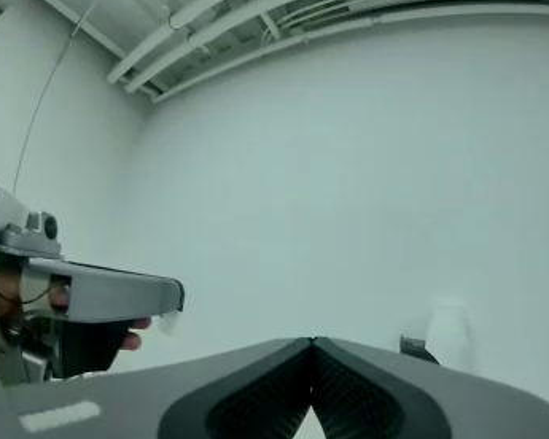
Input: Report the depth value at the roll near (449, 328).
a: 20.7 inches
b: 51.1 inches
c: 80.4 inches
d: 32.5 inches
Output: a
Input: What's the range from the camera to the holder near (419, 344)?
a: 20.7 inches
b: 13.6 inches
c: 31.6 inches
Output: a
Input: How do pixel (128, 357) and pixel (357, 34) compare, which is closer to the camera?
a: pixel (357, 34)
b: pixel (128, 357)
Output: a
